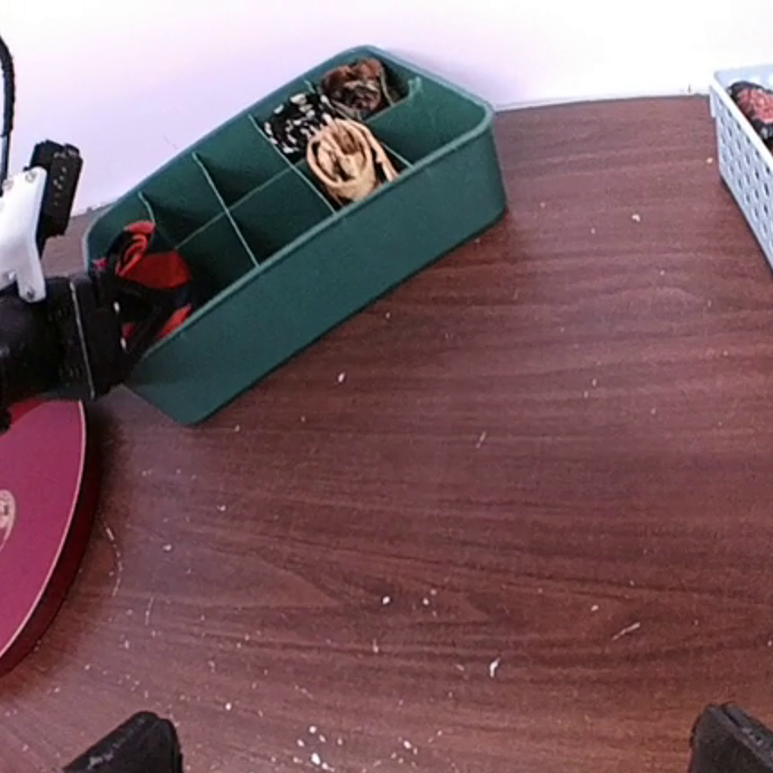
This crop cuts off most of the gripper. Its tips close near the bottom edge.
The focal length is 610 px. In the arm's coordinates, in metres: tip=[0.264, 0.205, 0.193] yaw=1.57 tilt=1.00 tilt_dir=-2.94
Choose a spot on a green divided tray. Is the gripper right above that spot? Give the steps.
Green divided tray: pixel (283, 261)
Spot straight below the gripper: (559, 759)
Gap right in the picture ~ -0.119 m
Gap up in the picture ~ 0.266 m
Picture right, in the arm's axes = (cos(yaw), sin(yaw)) = (cos(1.57), sin(1.57)) = (0.001, 1.000)
Picture up, in the arm's axes = (-sin(yaw), cos(yaw)) = (-1.000, 0.001)
Move = gap right * picture right + gap up * picture up = -0.119 * (0.001, 1.000) + 0.266 * (-1.000, 0.001) = (-0.266, -0.119) m
Goal = tip + move = (0.264, 0.205) + (-0.266, -0.119) = (-0.002, 0.086) m
Distance to move = sqrt((-0.266)**2 + (-0.119)**2) = 0.291 m
Lined up (within 0.02 m)? 0.291 >= 0.02, so no
